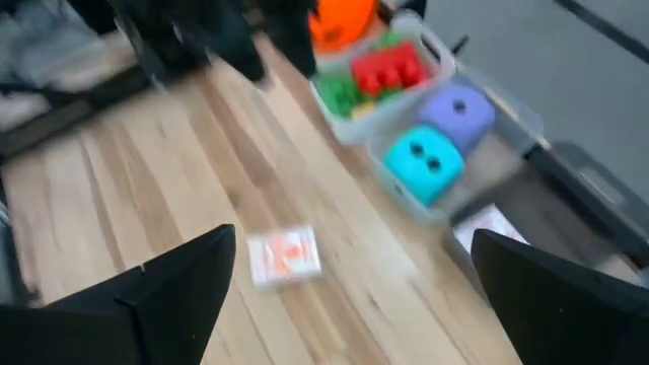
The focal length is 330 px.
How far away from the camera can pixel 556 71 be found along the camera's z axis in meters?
1.57

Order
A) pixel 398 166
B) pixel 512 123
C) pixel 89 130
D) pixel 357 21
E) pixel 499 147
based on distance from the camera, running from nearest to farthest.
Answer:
pixel 398 166 < pixel 512 123 < pixel 499 147 < pixel 357 21 < pixel 89 130

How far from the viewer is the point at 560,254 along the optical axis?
421 mm

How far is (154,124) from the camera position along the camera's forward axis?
1.903 feet

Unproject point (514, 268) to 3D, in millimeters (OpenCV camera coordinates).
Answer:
(50, 22, 86)

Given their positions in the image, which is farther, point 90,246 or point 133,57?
point 133,57

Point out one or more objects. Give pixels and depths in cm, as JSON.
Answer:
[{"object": "teal die", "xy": [426, 165], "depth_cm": 40.2}, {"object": "card", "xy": [286, 252], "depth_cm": 44.4}, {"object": "purple die", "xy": [458, 110], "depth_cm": 43.3}]

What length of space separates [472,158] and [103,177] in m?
0.59

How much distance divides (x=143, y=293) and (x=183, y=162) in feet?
1.72

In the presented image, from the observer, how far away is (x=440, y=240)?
448 mm

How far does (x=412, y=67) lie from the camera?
1.600ft

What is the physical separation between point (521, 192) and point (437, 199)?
0.14m

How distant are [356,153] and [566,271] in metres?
0.45

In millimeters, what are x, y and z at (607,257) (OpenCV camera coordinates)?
(361, 93, 414)

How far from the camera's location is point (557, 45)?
5.375ft

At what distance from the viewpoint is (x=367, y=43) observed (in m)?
0.53

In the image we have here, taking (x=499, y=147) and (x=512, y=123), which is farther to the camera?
(x=499, y=147)

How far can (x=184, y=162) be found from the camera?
21.33 inches
